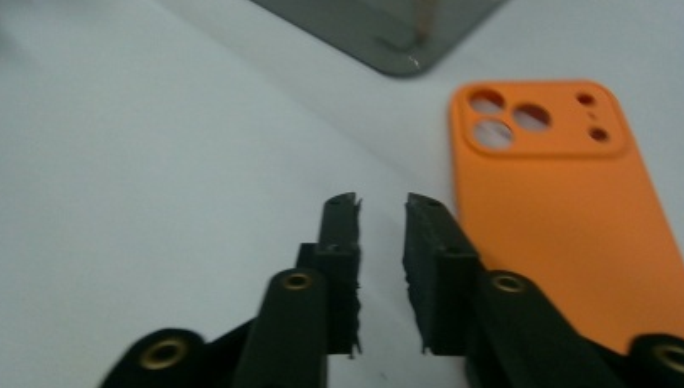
- shallower of the point at x=203, y=108 and the case @ x=553, y=203: the case @ x=553, y=203
- real distance the point at x=363, y=250 to the point at x=203, y=108: 0.119 metres
- the point at x=637, y=64 depth: 0.185 metres
